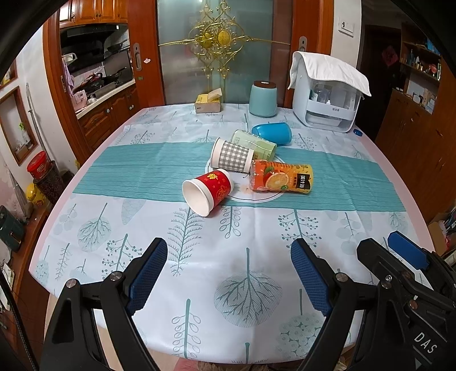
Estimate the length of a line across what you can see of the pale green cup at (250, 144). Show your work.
Real span ≈ 11.2 cm
Opposite edges: (231, 136), (274, 155)
Apparent span = √((274 - 231)² + (155 - 136)²) = 47 px
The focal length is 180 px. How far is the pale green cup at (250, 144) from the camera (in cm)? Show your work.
Distance from the camera = focal length × real span / apparent span = 180 × 11.2 / 47 = 42.9 cm
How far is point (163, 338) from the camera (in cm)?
17.4
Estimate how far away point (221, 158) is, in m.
0.368
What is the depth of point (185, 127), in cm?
57.2
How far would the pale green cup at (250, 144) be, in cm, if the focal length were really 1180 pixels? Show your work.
Distance from the camera = focal length × real span / apparent span = 1180 × 11.2 / 47 = 281.2 cm
